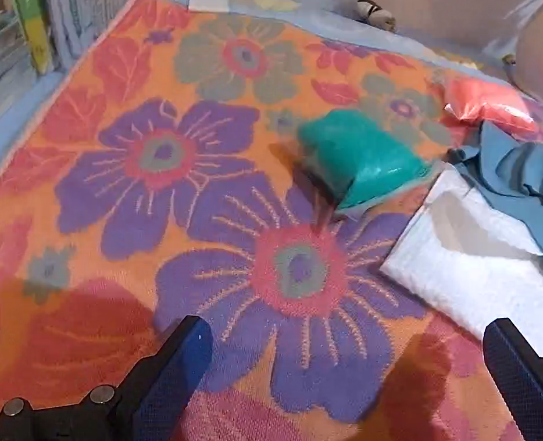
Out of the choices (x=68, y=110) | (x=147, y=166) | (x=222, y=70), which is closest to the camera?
(x=147, y=166)

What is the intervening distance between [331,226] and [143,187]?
0.293 feet

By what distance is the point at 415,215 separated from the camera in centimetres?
15.5

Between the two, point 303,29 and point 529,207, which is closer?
point 529,207

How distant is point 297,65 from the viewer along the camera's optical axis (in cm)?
23.5

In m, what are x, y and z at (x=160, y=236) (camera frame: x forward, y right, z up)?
(0.147, -0.048, -0.006)

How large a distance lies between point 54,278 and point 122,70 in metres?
0.15

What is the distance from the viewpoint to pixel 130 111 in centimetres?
19.7

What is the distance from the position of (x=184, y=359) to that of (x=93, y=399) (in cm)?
3.1

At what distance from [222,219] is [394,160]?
0.08 m

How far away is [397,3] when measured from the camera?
13.01 inches

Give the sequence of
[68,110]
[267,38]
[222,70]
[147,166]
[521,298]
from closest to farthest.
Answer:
[521,298] → [147,166] → [68,110] → [222,70] → [267,38]

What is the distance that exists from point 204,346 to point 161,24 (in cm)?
24.1

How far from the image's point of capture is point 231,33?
0.24 metres

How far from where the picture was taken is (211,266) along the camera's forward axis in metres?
0.14

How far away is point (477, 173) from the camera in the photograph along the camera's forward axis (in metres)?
0.17

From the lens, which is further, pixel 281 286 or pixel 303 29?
pixel 303 29

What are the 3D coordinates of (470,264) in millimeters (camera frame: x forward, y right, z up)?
(135, 84, -19)

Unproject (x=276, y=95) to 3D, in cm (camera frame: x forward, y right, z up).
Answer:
(21.4, 0.1, 7.8)

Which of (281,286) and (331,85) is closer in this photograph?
(281,286)

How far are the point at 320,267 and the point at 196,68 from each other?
16.3 centimetres

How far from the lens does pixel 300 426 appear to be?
0.336 feet

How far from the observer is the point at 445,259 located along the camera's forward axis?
0.14 meters
